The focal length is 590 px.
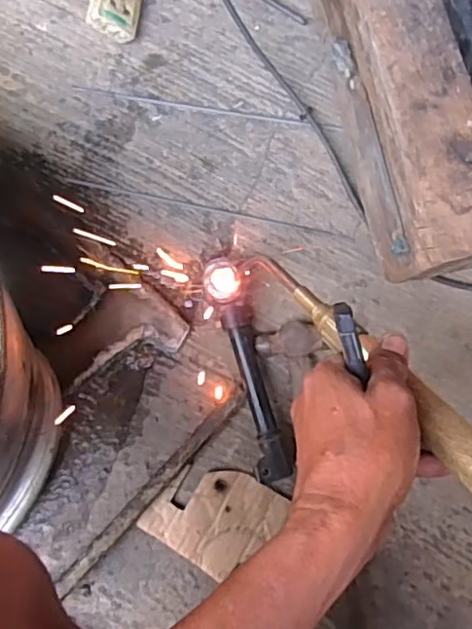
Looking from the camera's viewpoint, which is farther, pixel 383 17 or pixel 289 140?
pixel 289 140

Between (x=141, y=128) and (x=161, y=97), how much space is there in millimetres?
39

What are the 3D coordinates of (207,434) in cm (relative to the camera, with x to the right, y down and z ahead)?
(-2.6, 10.9, 56.1)

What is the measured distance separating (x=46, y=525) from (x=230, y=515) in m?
0.170

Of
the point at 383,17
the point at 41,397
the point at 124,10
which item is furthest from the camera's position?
the point at 124,10

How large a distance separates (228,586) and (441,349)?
1.248 ft

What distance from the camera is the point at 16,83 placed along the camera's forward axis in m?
0.621

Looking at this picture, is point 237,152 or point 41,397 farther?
point 237,152

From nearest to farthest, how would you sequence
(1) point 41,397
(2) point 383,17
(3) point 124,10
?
1. (2) point 383,17
2. (1) point 41,397
3. (3) point 124,10

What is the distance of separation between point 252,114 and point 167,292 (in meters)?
0.209

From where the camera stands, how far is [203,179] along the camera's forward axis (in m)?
0.606

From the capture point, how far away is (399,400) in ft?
1.071

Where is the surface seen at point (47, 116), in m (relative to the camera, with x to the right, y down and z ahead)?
(-0.199, -0.209, 0.614)

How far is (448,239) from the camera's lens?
1.474ft

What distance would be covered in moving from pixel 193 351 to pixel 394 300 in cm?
20.7

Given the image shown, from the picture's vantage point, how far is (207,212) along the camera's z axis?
0.603 m

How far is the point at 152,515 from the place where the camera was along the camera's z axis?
570mm

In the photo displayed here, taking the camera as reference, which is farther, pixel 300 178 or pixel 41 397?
pixel 300 178

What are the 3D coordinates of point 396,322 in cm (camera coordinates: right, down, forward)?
(16.0, 0.7, 59.3)

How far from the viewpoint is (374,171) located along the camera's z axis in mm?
529

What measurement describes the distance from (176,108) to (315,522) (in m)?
0.463

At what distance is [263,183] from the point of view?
23.84 inches

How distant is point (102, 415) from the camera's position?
58.5 cm
